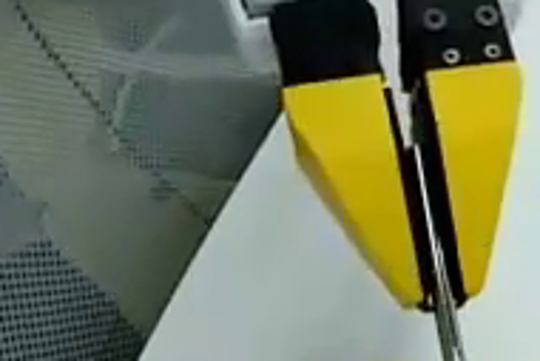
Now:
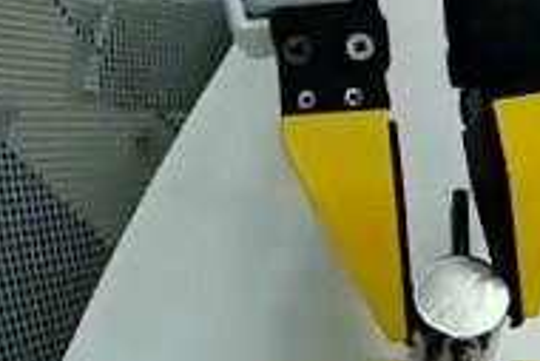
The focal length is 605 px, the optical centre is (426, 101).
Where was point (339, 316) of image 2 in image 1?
out of view
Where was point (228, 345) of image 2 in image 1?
out of view
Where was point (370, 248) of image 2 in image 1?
moved
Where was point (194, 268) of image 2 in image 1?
out of view
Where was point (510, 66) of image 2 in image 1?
moved
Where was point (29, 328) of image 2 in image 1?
out of view
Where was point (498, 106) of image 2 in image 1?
moved
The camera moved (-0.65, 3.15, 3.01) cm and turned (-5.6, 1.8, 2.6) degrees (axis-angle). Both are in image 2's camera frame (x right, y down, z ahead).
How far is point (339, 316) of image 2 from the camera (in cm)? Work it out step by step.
Match in image 1: out of view, so can't triangulate
Depth ≈ 17.8 cm
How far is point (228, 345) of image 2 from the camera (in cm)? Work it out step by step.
Match in image 1: out of view, so can't triangulate
Depth ≈ 16.7 cm
